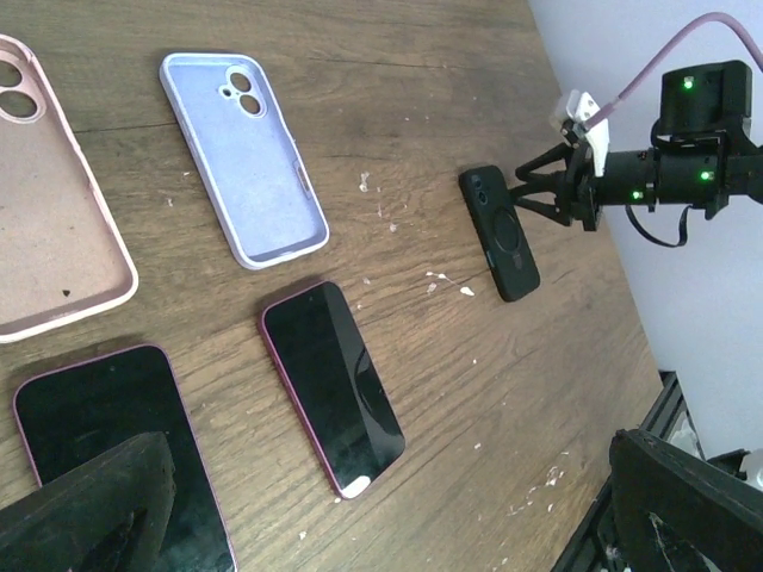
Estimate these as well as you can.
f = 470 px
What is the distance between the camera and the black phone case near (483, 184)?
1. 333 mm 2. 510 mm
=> 2
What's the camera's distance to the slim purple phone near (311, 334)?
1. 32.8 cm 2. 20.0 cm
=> 1
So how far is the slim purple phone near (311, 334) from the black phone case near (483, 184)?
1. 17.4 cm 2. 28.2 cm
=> 2
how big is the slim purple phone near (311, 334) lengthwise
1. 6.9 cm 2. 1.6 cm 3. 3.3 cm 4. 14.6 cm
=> 4
